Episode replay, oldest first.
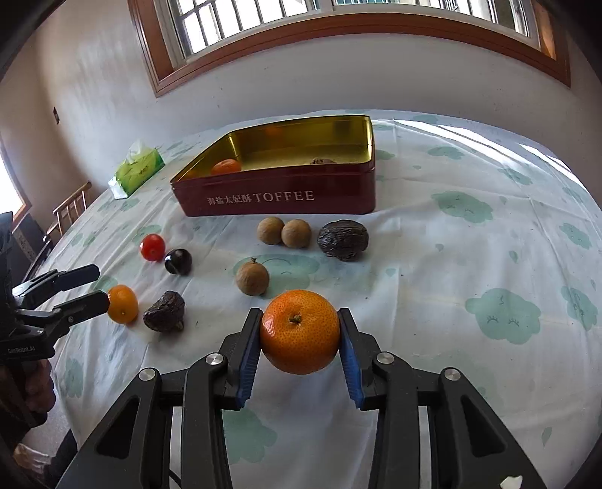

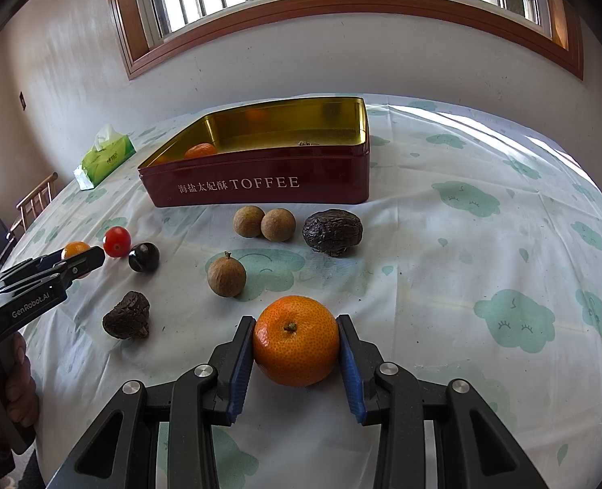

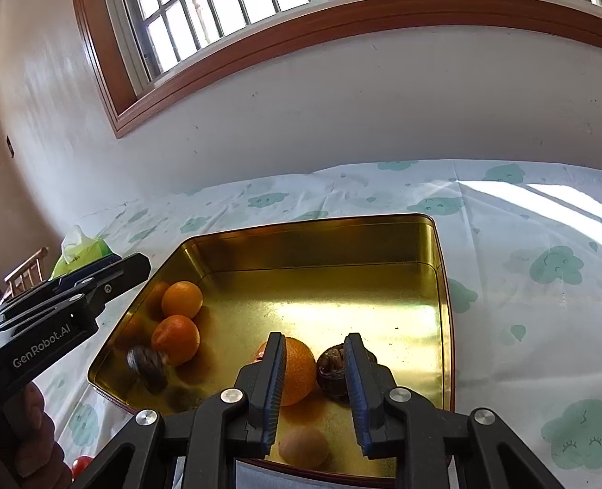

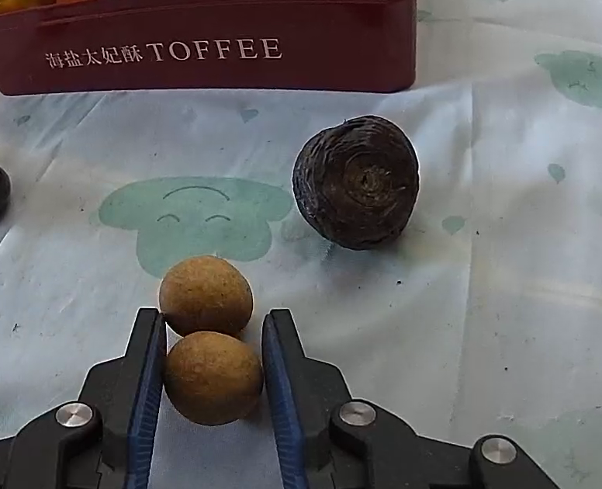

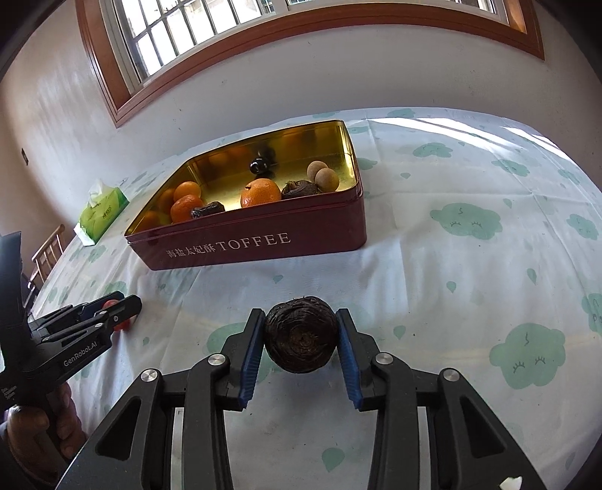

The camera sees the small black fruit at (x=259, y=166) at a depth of 28.2 cm.
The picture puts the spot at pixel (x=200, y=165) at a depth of 30.9 cm.
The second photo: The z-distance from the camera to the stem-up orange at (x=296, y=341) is 9.2 cm.
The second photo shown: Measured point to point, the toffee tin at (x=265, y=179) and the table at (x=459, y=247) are 15.9 cm apart.
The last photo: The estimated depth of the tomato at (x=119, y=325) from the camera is 16.1 cm.
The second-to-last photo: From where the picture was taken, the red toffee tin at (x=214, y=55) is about 19.0 cm away.
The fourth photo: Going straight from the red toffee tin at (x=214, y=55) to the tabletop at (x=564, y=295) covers 16.3 cm.
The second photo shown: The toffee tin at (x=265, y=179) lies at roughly 19.9 cm from the camera.
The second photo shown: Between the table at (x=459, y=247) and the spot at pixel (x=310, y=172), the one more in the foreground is the table at (x=459, y=247).
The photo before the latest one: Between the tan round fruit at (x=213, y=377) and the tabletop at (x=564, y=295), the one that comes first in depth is the tan round fruit.
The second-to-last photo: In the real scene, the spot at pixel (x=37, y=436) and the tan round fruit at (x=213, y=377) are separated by 4.4 cm, point to point.
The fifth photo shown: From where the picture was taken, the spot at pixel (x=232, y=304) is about 16.5 cm away.
